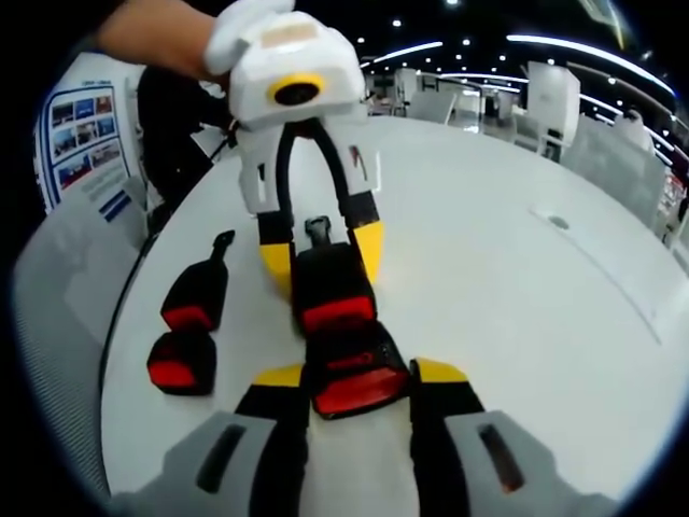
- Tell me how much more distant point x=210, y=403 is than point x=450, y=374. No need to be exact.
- around 0.02 meters
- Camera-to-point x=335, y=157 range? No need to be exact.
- around 0.14 meters
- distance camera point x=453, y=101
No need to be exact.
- around 0.97 meters
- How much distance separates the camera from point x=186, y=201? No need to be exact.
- around 0.42 meters
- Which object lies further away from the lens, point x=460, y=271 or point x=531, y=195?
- point x=531, y=195
